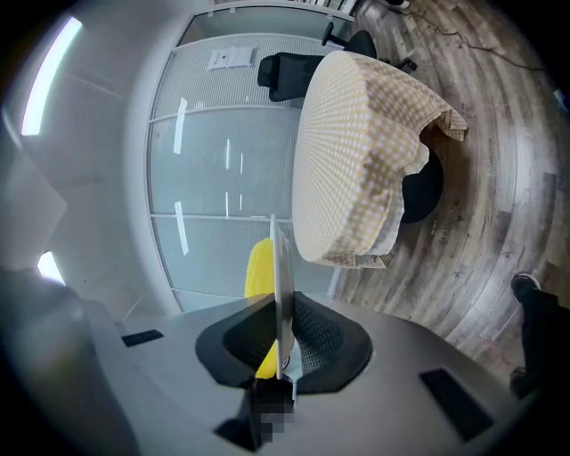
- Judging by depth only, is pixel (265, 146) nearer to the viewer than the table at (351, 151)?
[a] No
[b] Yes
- [a]
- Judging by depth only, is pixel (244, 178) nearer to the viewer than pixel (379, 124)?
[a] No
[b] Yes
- [a]
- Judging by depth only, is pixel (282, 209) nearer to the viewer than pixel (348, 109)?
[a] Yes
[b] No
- [b]
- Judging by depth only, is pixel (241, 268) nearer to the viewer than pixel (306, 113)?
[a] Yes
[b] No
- [b]
